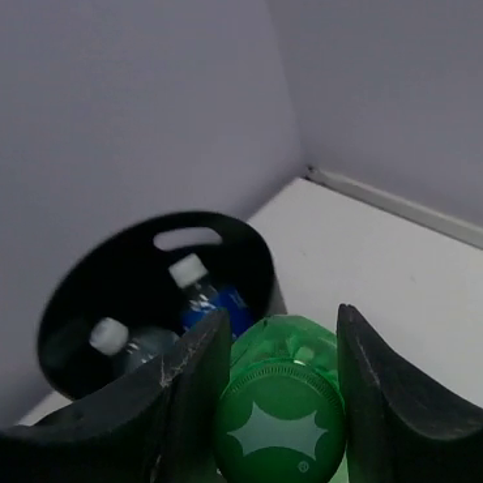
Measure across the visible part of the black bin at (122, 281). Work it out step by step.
Actual size ~ 19.9 cm
Opposite edges: (37, 342), (264, 242)
Size in the image = sqrt((264 - 37)**2 + (342 - 242)**2) = 248 px
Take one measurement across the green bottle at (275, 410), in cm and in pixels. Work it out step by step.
Actual size ~ 2.7 cm
Opposite edges: (217, 410), (343, 410)
Size in the image = 343 - 217 = 126 px
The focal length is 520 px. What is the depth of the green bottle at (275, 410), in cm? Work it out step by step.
Distance = focal length * actual size / size in the image = 520 * 2.7 / 126 = 11.1 cm
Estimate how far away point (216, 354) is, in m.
0.120
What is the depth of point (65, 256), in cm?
64.9
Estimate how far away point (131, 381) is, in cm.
9.2
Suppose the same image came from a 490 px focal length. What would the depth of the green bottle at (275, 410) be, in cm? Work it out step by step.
Distance = focal length * actual size / size in the image = 490 * 2.7 / 126 = 10.5 cm
